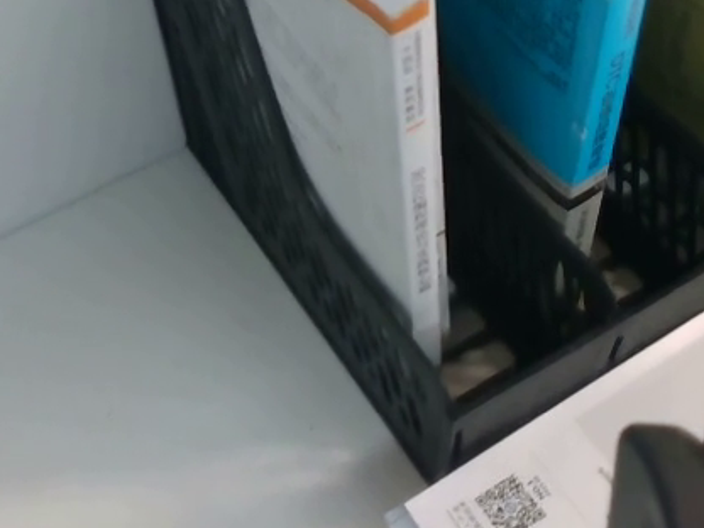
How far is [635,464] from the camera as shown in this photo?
0.106 m

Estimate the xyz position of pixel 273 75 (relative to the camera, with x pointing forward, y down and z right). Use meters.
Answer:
(0.400, -0.075, -0.031)

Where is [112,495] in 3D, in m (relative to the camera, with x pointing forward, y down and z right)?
(0.487, 0.111, -0.115)

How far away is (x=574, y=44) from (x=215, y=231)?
0.277 metres

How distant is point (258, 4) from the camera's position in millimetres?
363

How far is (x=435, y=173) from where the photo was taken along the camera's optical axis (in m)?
0.348

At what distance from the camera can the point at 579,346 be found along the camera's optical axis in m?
0.424

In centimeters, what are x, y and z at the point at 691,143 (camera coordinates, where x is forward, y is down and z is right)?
(47.0, -5.5, 15.1)

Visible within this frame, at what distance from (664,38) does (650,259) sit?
11.4 cm

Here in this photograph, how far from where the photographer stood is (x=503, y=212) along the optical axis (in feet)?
1.538

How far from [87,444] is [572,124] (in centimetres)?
28.1

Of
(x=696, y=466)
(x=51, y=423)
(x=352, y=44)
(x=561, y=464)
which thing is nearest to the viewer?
(x=696, y=466)

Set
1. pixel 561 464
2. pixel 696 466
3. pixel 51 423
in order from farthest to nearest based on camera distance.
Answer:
pixel 51 423, pixel 561 464, pixel 696 466

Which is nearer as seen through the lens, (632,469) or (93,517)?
(632,469)

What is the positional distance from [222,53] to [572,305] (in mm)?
189

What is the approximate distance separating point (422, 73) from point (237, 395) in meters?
0.263

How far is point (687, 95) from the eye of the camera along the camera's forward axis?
1.620 feet

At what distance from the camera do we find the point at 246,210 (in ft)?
1.816

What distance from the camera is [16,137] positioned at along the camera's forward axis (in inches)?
20.54

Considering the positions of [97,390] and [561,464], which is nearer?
[561,464]

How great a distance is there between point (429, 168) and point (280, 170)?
0.129m

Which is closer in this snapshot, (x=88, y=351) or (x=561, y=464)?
(x=561, y=464)

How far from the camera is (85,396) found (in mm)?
518
